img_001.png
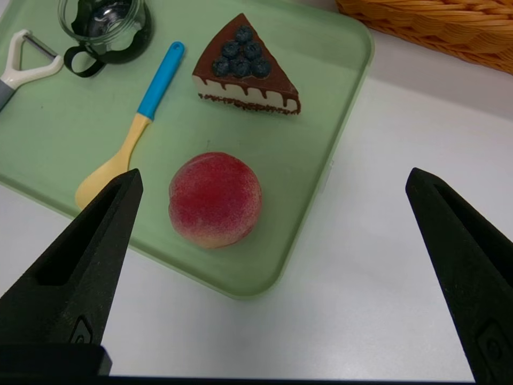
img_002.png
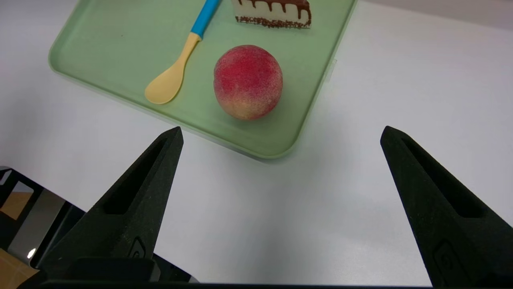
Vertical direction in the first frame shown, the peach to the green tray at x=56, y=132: up.
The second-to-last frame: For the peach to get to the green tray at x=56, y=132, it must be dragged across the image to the left.
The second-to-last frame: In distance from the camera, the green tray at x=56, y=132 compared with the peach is farther.
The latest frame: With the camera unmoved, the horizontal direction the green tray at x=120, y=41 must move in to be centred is right.
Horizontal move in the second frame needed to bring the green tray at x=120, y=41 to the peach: right.
